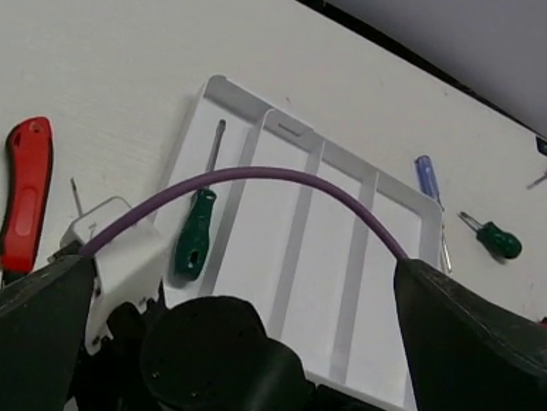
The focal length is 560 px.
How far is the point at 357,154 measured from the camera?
0.717 metres

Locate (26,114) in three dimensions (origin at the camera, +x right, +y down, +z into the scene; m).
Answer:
(-0.231, -0.085, 0.514)

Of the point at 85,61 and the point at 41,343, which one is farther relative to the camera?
the point at 85,61

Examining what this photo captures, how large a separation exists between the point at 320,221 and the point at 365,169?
0.303 feet

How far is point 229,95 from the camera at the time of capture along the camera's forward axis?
614 mm

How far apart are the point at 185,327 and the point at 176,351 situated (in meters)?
0.012

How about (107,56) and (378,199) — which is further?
(378,199)

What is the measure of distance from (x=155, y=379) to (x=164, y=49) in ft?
1.506

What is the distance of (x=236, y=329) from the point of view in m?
0.255

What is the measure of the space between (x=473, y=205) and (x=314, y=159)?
0.282m

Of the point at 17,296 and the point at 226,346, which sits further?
the point at 226,346

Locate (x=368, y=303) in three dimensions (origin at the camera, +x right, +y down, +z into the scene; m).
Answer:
(0.108, 0.111, 0.636)

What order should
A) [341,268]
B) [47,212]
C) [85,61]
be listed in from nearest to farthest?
[47,212] → [85,61] → [341,268]

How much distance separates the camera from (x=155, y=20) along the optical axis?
629 mm

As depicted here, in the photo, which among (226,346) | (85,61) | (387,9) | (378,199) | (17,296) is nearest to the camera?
(17,296)

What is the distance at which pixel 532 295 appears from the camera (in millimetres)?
791

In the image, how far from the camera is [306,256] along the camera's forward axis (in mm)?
615

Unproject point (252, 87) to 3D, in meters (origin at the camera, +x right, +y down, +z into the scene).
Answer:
(-0.026, -0.141, 0.665)

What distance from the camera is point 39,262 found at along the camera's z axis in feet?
1.554

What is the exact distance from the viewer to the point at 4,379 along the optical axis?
0.328 feet

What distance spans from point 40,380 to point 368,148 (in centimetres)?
64.8

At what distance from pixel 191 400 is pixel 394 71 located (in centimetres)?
67.5

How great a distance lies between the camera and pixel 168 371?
244 millimetres
